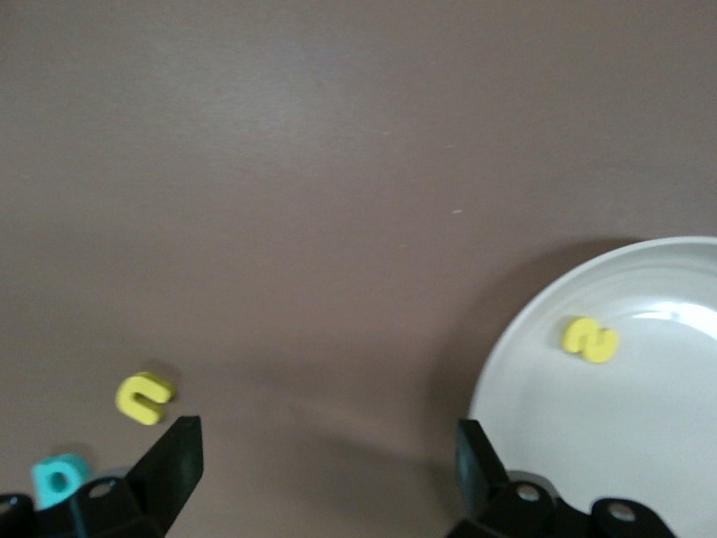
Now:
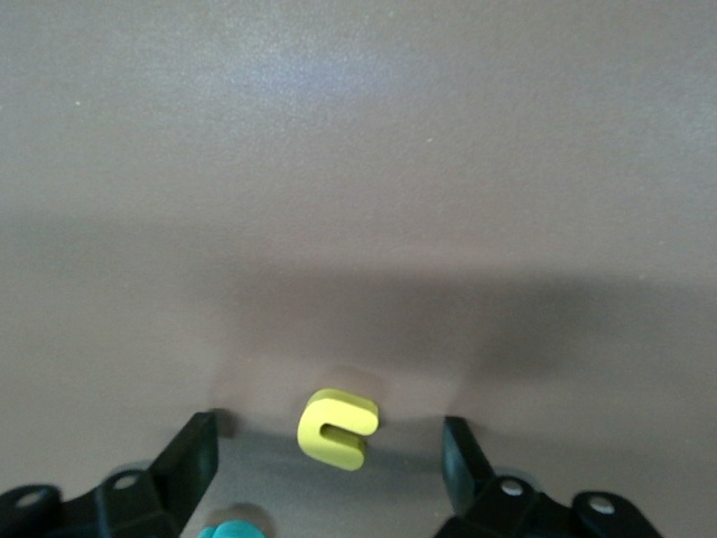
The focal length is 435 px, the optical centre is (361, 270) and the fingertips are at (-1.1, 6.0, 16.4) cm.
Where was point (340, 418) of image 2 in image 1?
[146, 390]
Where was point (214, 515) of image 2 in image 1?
[56, 448]
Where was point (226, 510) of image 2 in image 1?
[65, 445]
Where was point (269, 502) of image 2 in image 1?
[94, 441]
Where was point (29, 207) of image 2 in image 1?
out of view
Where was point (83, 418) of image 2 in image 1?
out of view
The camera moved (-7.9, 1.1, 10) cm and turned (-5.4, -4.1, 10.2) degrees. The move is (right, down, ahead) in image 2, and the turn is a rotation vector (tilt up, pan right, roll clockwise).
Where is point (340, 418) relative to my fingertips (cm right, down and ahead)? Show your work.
Match in image 1: (146, 390)
Lens distortion: small
Without the rotation = (146, 390) rotated by (5.4, 4.1, -10.2) degrees = (207, 375)
Parallax in x = 207 − 340 = -133 px
Pixels from centre = 207 − 361 = -154 px
Depth = (focal length × move right − pixels from centre × move ahead) ÷ parallax = (435 × (-7.9) − (-154) × 10) ÷ (-133) = (-3436.5 − (-1540)) ÷ (-133) = -1896.5 ÷ (-133) = 14.3 cm
Right of the camera = (x − centre x) × depth ÷ focal length = (340 − 361) × 14.3 ÷ 435 = -0.7 cm
Down from the camera = (y − centre y) × depth ÷ focal length = (418 − 270) × 14.3 ÷ 435 = 4.9 cm
Offset = (right, down, depth) − fingertips = (-0.7, 4.9, 14.3) − (-1.1, 6.0, 16.4) = (0.4, -1.1, -2.1) cm
Between the fingers? maybe
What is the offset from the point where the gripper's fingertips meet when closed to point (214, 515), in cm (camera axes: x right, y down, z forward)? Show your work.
Match in image 1: (56, 448)
Lens distortion: small
Without the rotation = (56, 448) rotated by (5.4, 4.1, -10.2) degrees = (140, 440)
Parallax in y = 440 − 515 = -75 px
Pixels from centre = 440 − 270 = 170 px
Depth = (focal length × move down − pixels from centre × move ahead) ÷ parallax = (435 × 1.1 − 170 × 10) ÷ (-75) = (478.5 − 1700) ÷ (-75) = -1221.5 ÷ (-75) = 16.3 cm
Right of the camera ≈ -5.6 cm
Down from the camera ≈ 9.3 cm
Offset = (right, down, depth) − fingertips = (-5.6, 9.3, 16.3) − (-1.1, 6.0, 16.4) = (-4.5, 3.3, -0.1) cm
Between the fingers? no
